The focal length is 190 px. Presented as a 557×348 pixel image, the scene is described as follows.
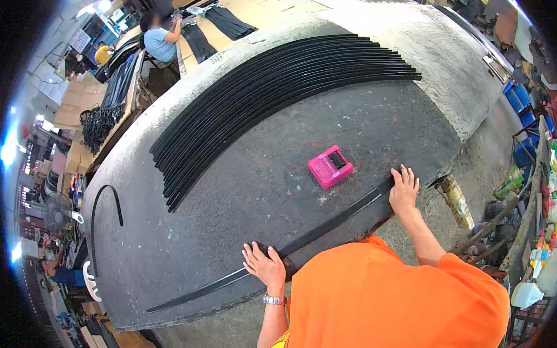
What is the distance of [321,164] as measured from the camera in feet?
1.818

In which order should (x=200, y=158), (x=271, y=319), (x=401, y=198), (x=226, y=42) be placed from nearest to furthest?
(x=271, y=319) < (x=401, y=198) < (x=200, y=158) < (x=226, y=42)

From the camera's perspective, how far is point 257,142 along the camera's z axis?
0.679m

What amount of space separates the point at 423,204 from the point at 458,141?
2.994 ft

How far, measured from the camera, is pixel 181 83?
3.138 feet

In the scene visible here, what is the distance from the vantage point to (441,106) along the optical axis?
23.44 inches

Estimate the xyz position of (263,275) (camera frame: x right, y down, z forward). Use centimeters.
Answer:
(-4.8, 29.1, 48.1)

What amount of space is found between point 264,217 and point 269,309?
0.285 metres

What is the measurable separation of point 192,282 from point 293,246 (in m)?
0.416

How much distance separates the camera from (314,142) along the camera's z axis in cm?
62.2

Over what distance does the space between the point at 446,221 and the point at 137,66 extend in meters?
3.369

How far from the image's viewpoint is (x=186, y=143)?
733 mm

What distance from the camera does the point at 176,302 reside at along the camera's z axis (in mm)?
542

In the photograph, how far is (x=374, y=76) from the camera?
24.58 inches

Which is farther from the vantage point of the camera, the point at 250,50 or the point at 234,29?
the point at 234,29

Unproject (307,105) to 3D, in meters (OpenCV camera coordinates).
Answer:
(0.106, -0.260, 0.668)

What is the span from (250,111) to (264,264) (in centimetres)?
55.1

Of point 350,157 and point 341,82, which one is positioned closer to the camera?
point 350,157

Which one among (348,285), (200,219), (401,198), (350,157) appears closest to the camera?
(348,285)

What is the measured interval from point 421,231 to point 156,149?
110.5 centimetres

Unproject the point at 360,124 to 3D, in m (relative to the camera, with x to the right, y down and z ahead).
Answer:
(0.283, -0.175, 0.595)

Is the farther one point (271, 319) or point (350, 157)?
point (350, 157)

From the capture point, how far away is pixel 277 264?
0.487 metres
